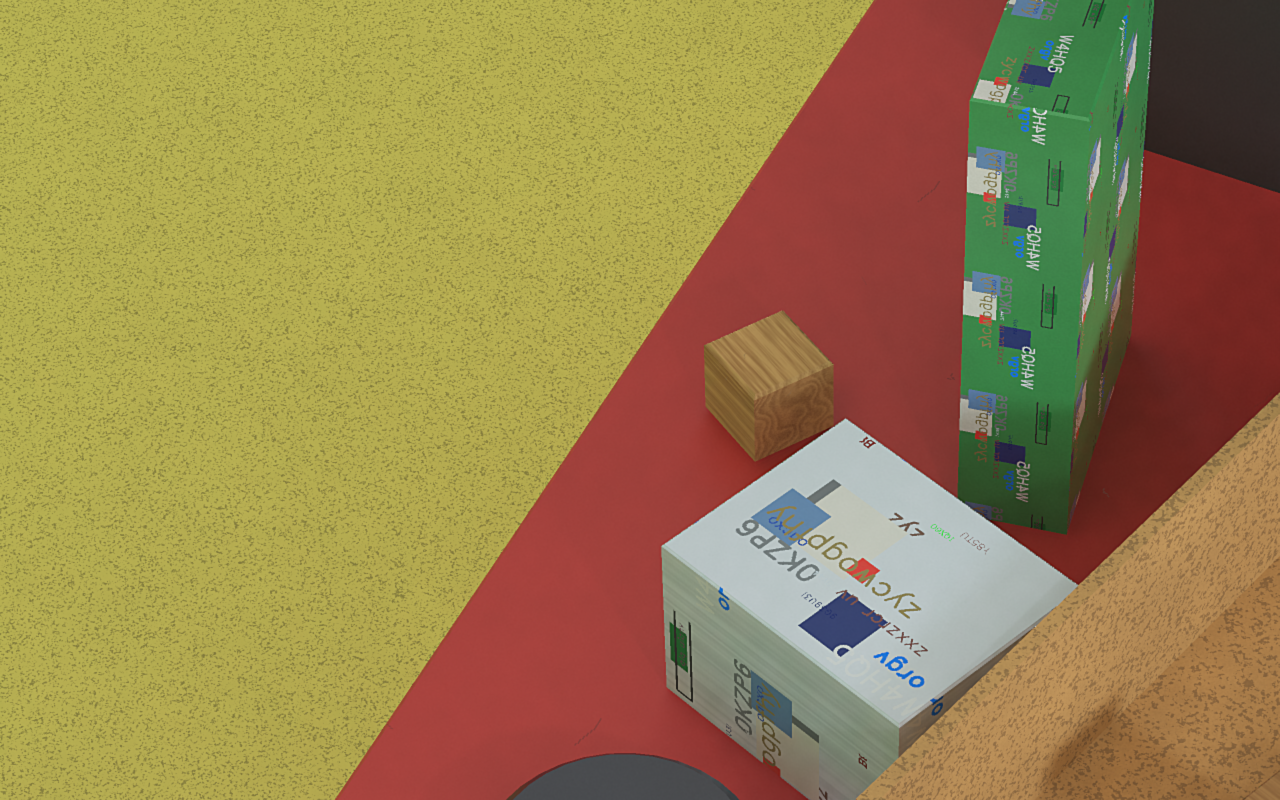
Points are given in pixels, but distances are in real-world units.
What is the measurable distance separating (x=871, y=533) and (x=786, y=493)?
0.031 m

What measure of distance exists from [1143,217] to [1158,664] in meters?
0.219

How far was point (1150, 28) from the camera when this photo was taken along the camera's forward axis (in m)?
1.380

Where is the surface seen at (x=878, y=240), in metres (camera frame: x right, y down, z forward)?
(0.083, -0.056, 1.518)

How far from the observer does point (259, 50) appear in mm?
2572

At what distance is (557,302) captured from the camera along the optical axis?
2.409m

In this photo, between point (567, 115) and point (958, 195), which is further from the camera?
point (567, 115)

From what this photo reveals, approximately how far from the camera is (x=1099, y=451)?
144.1 centimetres

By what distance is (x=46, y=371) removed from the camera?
7.815 ft

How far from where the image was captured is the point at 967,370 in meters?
1.375

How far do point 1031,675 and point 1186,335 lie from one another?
0.231 metres

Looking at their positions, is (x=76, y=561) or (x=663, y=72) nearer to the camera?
(x=76, y=561)

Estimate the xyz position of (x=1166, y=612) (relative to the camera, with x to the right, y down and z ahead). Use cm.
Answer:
(16.3, 6.6, 134.6)

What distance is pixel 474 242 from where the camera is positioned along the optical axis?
8.026 feet

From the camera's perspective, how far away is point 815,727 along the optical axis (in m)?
1.310

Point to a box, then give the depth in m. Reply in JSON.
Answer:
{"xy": [842, 611], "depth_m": 1.303}

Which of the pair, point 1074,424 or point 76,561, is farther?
point 76,561

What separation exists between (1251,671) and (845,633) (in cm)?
14.9
